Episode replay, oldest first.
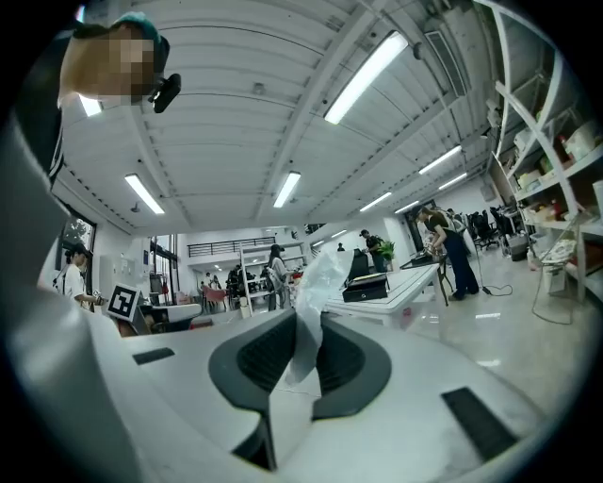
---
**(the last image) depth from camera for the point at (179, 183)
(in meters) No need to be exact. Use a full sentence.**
Relative to the camera, the point at (179, 183) sits at a depth of 2.2 m.

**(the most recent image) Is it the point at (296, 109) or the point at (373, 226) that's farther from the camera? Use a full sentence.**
Measured from the camera, the farther of the point at (296, 109) and the point at (373, 226) is the point at (373, 226).

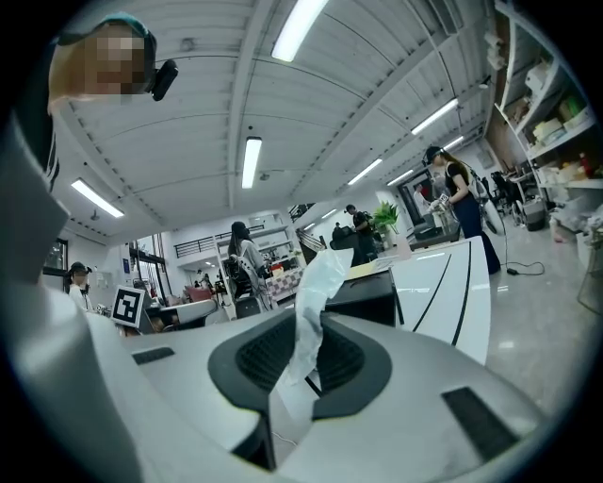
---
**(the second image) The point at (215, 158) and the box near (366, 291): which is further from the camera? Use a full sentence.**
Out of the point at (215, 158) and the box near (366, 291), the one further from the camera is the point at (215, 158).

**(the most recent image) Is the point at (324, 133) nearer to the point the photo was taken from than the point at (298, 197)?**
Yes

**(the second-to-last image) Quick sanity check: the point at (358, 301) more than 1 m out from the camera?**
No

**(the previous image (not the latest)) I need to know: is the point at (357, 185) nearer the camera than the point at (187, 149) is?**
No

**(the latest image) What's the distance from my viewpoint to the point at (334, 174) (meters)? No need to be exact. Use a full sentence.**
The depth of the point at (334, 174) is 4.2 m.

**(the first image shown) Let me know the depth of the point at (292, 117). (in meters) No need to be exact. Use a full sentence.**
The range from the camera to the point at (292, 117) is 1.6 m.

